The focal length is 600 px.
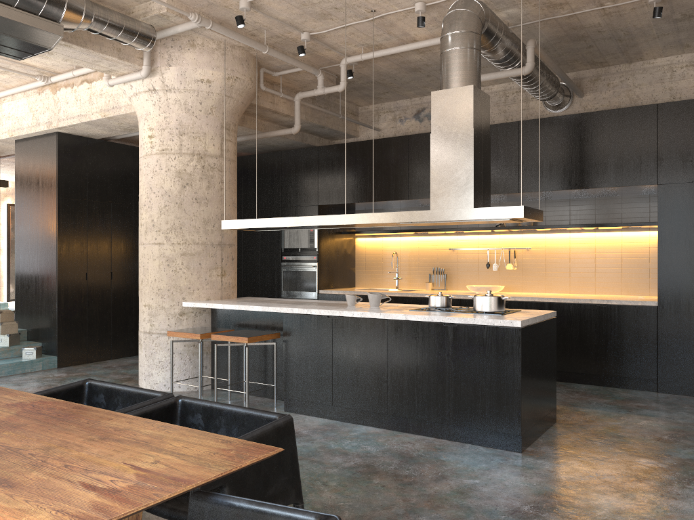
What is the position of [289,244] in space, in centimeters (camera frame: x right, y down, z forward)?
(-85, -23, 893)

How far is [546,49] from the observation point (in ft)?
22.5

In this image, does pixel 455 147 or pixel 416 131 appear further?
pixel 416 131

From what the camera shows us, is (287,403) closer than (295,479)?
No

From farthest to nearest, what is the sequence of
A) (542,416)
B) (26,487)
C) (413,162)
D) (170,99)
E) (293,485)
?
(413,162), (170,99), (542,416), (293,485), (26,487)

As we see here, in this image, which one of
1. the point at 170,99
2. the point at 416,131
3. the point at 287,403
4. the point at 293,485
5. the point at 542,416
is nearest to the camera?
the point at 293,485

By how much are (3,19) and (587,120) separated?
18.5 feet

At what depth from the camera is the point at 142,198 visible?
6.50 metres

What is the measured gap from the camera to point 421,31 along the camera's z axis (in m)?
6.33

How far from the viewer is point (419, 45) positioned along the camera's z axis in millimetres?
6389

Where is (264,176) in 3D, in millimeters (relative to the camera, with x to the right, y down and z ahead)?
(-1260, -1280, 9193)

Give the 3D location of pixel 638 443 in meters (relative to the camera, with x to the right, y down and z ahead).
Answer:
(2.19, 1.38, 4.52)

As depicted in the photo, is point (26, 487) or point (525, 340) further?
point (525, 340)

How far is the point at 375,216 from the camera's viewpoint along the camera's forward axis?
519 centimetres

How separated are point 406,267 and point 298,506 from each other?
21.7 feet

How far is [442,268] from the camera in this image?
8678 mm

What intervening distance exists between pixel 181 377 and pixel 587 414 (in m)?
4.00

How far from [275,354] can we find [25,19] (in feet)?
11.1

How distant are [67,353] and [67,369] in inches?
10.1

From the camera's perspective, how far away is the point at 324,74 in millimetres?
7599

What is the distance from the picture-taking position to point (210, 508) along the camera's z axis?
5.67 ft

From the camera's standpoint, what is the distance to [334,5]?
223 inches

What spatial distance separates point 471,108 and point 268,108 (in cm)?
358
